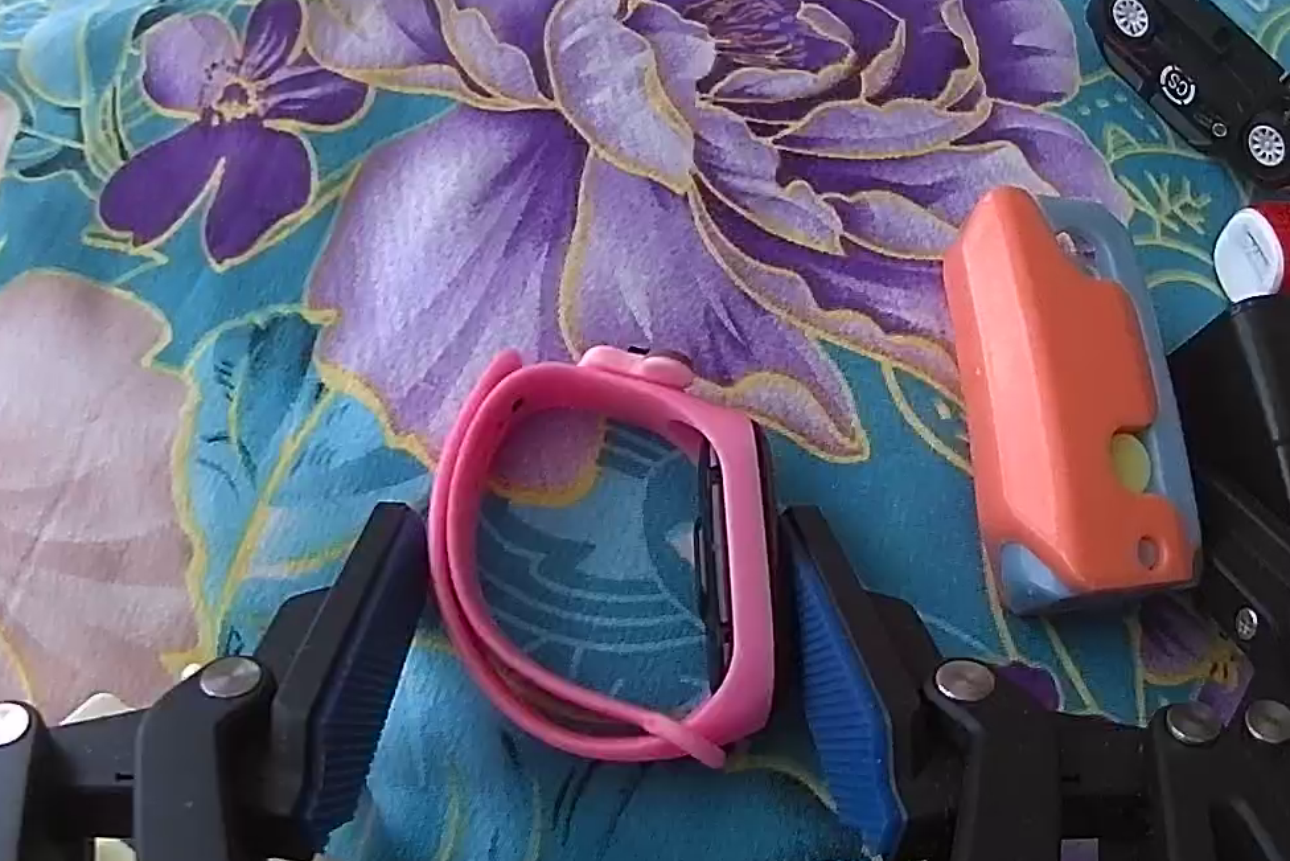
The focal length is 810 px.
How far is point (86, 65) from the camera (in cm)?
17.7
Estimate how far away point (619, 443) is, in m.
0.129
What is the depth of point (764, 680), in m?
0.098
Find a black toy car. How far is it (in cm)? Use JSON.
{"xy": [1187, 60], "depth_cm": 14.2}
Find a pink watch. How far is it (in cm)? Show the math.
Location: (637, 389)
Edge pixels: (429, 554), (774, 557)
Apparent size = √((774 − 429)² + (557 − 554)²) = 345 px
Real size ≈ 5.0 cm
Distance from the camera = focal length × real size / apparent size = 810 × 5.0 / 345 = 11.7 cm
